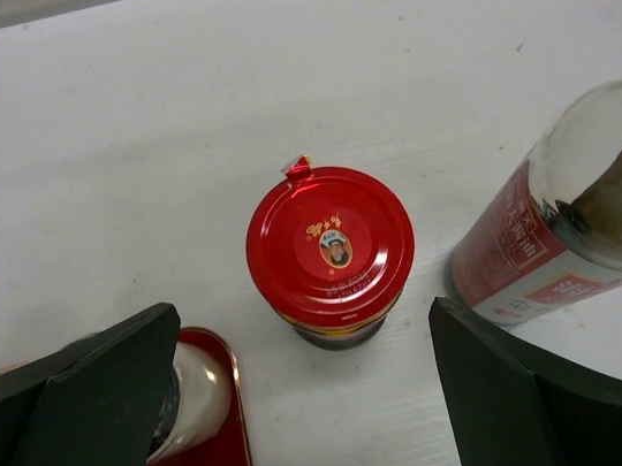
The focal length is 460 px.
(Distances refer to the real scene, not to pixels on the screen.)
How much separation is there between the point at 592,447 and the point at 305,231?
0.422 feet

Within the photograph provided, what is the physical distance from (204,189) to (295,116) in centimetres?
8.9

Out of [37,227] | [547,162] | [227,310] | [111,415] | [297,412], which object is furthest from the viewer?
[37,227]

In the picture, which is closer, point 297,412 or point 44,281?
point 297,412

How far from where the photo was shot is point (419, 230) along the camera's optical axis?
1.034 ft

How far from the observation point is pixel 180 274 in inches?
12.51

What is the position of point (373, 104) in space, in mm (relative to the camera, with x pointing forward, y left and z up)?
(351, -48, 99)

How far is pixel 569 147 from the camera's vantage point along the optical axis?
14.6 centimetres

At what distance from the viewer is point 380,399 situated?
0.922ft

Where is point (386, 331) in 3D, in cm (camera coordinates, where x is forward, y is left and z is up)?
(29.4, -4.9, -6.5)

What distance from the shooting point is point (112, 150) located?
35.5cm

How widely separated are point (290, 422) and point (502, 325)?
0.480ft

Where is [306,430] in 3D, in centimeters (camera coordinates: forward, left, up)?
(27.8, 0.3, -12.4)

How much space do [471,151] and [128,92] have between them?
0.897 feet

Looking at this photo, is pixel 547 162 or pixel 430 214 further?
pixel 430 214

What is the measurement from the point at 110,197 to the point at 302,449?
227 mm

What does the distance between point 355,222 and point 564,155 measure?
0.247ft

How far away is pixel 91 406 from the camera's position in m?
0.09

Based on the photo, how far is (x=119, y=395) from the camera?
0.10 metres

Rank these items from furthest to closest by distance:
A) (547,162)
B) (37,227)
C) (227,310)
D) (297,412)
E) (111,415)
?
(37,227), (227,310), (297,412), (547,162), (111,415)

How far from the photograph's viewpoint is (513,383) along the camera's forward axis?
83 mm

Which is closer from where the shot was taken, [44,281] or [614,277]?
[614,277]

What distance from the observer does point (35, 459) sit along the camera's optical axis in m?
0.07
